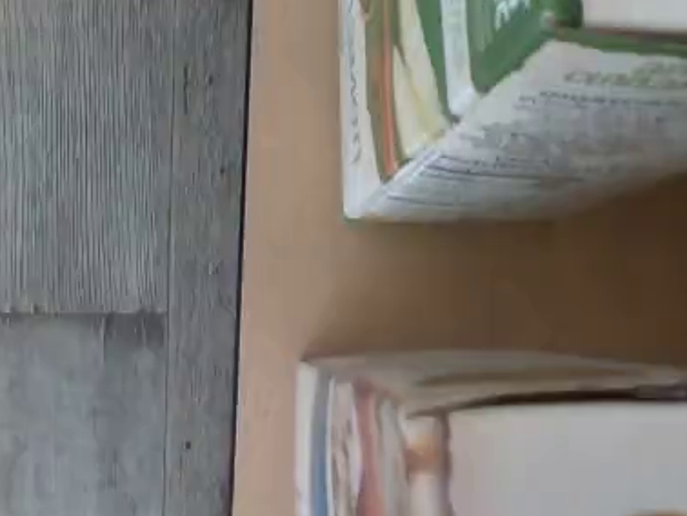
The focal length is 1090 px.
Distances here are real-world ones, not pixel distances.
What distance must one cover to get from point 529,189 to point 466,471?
129 millimetres

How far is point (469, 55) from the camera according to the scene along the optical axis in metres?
0.16

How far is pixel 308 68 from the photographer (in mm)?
329

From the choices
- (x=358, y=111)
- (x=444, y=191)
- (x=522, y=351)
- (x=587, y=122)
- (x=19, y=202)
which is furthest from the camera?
(x=19, y=202)

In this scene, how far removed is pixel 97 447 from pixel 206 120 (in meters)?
0.12

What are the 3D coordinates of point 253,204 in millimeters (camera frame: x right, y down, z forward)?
(-27, -16, 326)

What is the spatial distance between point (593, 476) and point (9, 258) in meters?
0.31

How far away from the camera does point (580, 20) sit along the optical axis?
0.13 meters

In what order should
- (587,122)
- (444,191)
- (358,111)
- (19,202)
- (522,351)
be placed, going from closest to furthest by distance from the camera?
(587,122) → (444,191) → (358,111) → (522,351) → (19,202)

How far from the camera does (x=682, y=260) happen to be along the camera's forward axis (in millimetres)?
331

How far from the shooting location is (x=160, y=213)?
0.40m

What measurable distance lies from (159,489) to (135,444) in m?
0.02

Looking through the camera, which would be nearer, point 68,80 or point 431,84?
point 431,84

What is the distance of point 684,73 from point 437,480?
2.39 inches

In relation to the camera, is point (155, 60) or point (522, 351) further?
point (155, 60)

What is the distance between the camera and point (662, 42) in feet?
0.42

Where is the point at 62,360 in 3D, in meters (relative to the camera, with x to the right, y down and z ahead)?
(-0.101, 0.037, 0.392)

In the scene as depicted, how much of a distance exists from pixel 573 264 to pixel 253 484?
11.4 centimetres

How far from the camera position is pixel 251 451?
32.1 cm

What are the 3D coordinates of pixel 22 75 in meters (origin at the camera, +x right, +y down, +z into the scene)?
(-0.118, -0.067, 0.401)

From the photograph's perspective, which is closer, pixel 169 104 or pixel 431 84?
pixel 431 84

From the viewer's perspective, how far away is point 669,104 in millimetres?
155

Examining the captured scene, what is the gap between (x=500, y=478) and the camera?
11.7 centimetres
